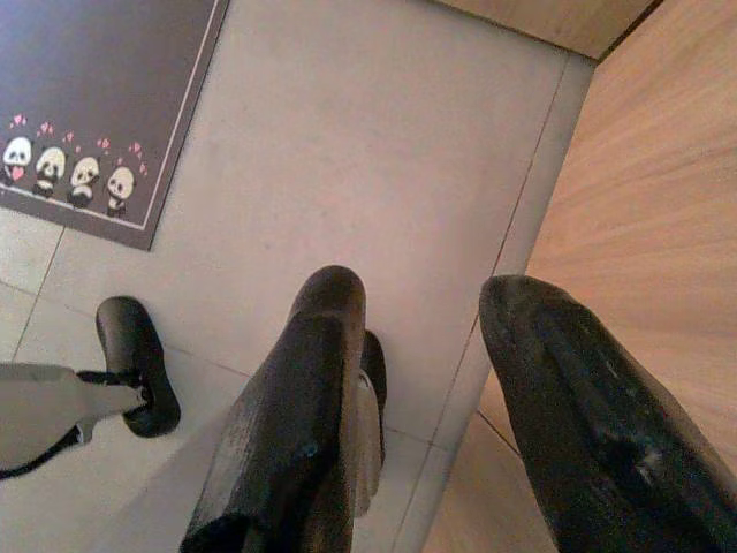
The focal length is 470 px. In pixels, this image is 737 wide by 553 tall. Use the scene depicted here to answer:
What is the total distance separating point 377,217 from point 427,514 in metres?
0.401

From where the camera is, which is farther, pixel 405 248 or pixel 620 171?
pixel 405 248

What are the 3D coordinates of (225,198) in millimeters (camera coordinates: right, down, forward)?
(-193, -100, 626)

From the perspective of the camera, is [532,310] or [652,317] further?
[652,317]

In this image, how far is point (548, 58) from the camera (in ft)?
2.060

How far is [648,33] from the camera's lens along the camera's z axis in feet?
1.651

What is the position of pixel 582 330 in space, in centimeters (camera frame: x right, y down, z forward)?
(3.2, 0.9, 6.9)

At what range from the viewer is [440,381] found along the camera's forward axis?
618 mm

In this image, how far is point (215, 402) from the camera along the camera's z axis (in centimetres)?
62.1

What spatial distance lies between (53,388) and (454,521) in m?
0.452

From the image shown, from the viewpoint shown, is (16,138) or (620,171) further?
(16,138)

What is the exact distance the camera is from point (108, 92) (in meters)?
0.628

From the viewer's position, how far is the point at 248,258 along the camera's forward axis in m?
0.624

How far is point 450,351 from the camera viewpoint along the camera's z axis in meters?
0.618

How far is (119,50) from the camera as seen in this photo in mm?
630

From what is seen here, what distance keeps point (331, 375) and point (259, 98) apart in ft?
2.094

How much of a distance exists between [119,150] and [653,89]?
2.121 ft

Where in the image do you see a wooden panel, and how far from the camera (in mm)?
[644, 207], 407 mm
